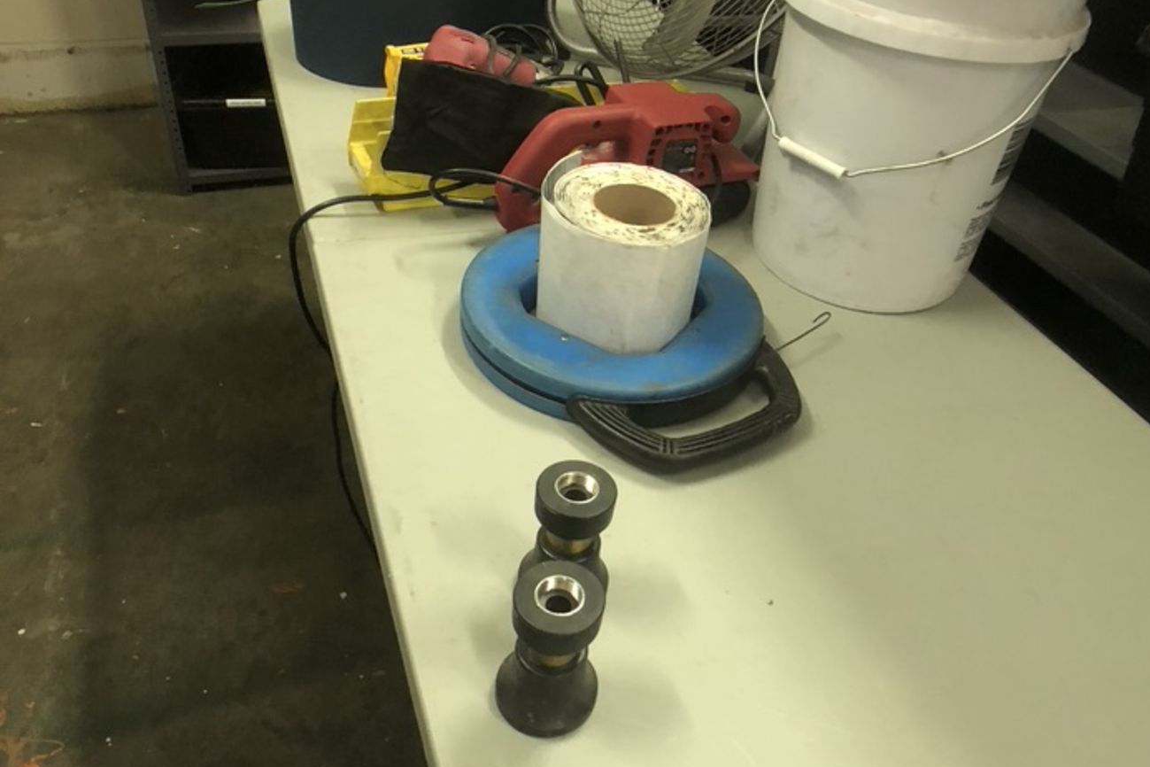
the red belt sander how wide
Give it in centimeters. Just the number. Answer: 17.0
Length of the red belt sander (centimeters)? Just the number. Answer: 35.6
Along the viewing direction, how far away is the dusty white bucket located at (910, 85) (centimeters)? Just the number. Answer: 98.8
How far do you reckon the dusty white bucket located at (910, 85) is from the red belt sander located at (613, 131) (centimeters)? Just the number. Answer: 29.3
